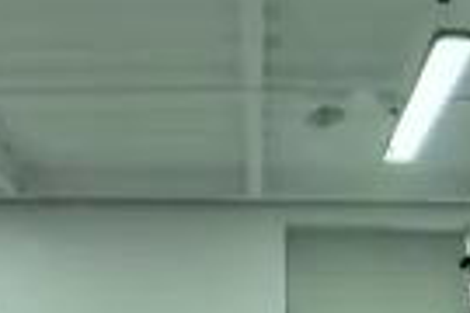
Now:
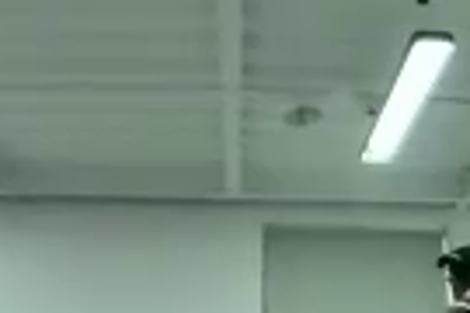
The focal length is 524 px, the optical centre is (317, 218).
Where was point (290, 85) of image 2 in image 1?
[312, 85]
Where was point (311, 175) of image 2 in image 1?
[333, 175]
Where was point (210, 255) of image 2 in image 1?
[233, 256]
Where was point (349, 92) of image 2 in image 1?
[371, 91]
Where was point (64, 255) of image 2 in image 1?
[88, 257]
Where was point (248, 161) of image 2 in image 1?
[270, 162]
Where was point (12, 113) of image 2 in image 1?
[35, 116]
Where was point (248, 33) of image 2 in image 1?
[269, 34]
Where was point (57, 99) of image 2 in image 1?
[80, 102]
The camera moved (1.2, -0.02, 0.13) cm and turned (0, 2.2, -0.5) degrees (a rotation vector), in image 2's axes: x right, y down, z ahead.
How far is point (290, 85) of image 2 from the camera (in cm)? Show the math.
Same point in image 1: (312, 85)
Lens distortion: small
Without the rotation = (312, 85) rotated by (0, -2.2, 0.5) degrees = (293, 85)
Parallax in x = 293 - 290 = 3 px, too small to triangulate
Depth by eye: about 296.1 cm
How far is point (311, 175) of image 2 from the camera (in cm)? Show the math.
Same point in image 1: (333, 175)
Lens distortion: small
Without the rotation = (333, 175) rotated by (0, -2.2, 0.5) degrees = (313, 175)
Parallax in x = 313 - 311 = 2 px, too small to triangulate
Depth by eye: about 405.8 cm
